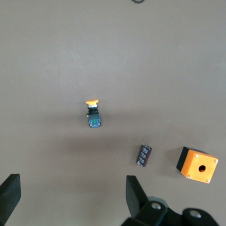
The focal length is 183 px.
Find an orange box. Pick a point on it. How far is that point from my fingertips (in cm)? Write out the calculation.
Where the fingertips would meet: at (74, 180), depth ~ 16.4 cm
Orange box: at (198, 164), depth ~ 52.2 cm
Ahead = object depth - fingertip depth = 52.2 - 16.4 = 35.8 cm
Right of the fingertips ~ 33.3 cm
Down from the fingertips ~ 8.9 cm
Distance = sqrt(ahead**2 + right**2 + down**2) = sqrt(35.8**2 + 33.3**2 + 8.9**2) = 49.7 cm
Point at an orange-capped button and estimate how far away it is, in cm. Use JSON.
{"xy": [93, 113], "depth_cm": 53.5}
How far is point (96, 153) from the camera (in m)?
0.58
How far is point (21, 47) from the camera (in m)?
0.53
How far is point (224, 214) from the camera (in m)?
0.61
